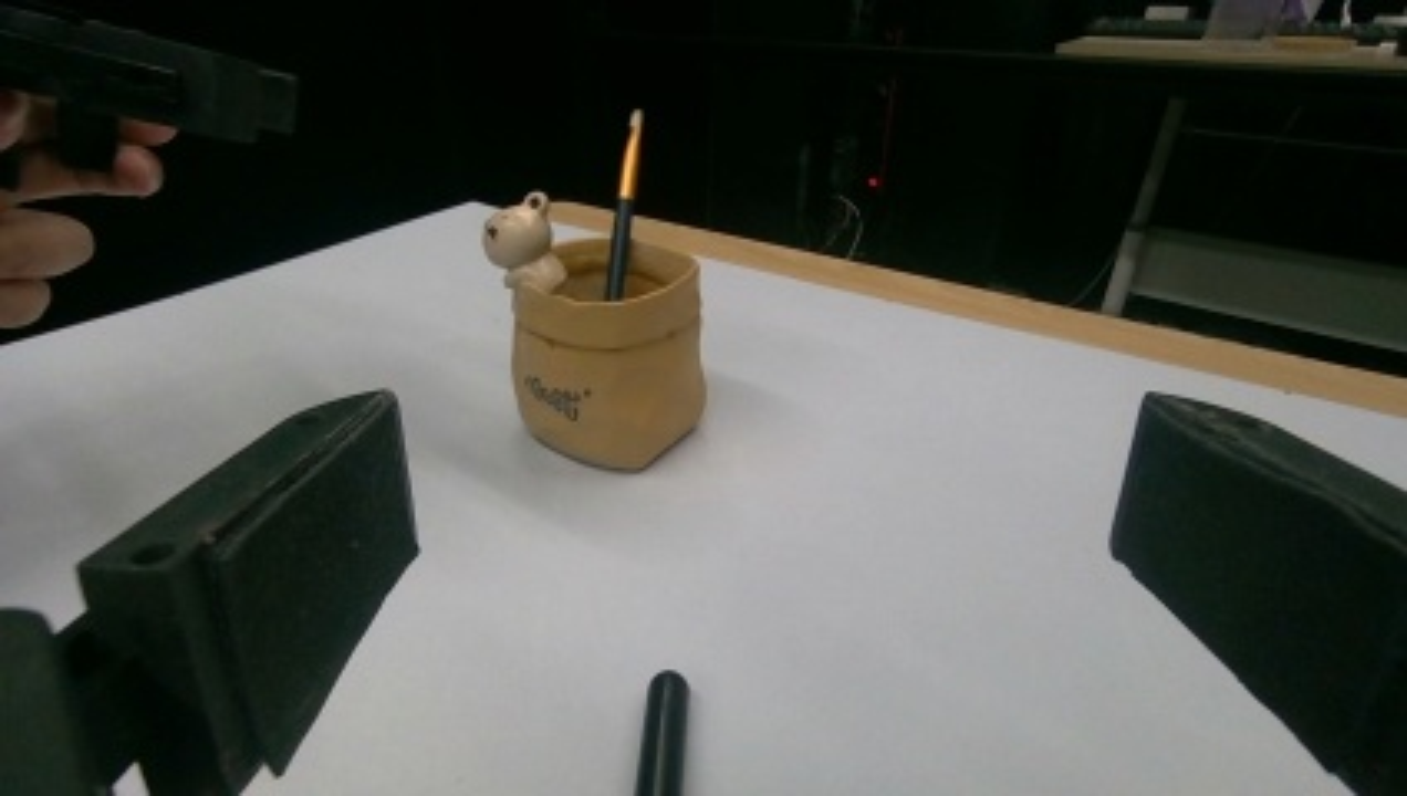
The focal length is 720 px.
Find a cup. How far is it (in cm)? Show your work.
Position in the image: (605, 376)
Edge pixels: (512, 354), (698, 354)
Size in pixels = 698 - 512 = 186 px
Physical size ≈ 7.6 cm
Depth = focal length × physical size / size in pixels = 720 × 7.6 / 186 = 29.4 cm
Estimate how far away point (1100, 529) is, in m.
0.26
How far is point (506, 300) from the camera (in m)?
0.46
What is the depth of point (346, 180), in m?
1.20
